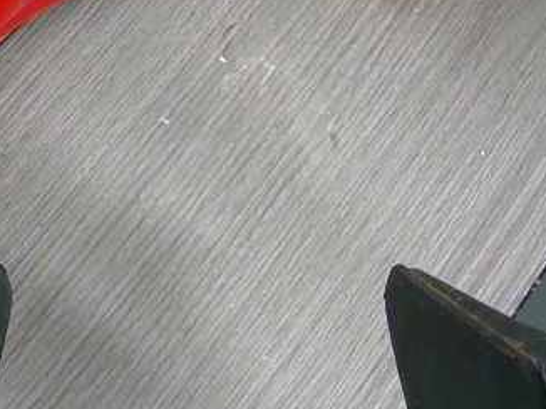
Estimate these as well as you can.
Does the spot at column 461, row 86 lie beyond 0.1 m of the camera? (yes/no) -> Yes
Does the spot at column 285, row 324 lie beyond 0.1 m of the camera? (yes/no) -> Yes
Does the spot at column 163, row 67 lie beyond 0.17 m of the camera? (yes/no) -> Yes
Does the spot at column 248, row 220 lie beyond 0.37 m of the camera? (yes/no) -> No
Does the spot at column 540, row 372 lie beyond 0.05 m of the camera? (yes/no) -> Yes
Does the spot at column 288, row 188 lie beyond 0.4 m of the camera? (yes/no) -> No
